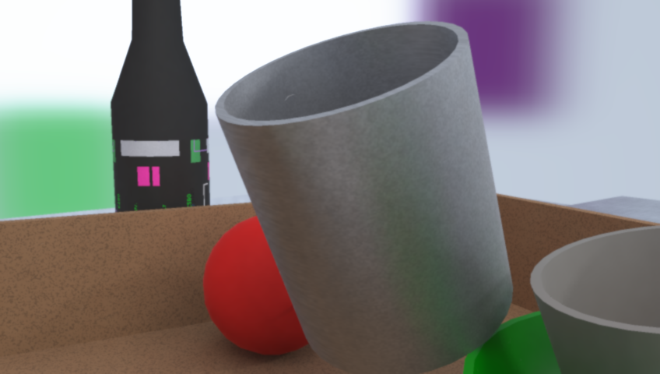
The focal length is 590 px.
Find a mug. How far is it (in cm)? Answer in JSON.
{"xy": [376, 194], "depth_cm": 16.1}
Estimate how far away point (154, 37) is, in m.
0.356
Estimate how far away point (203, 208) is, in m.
0.353
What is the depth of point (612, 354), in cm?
14.8
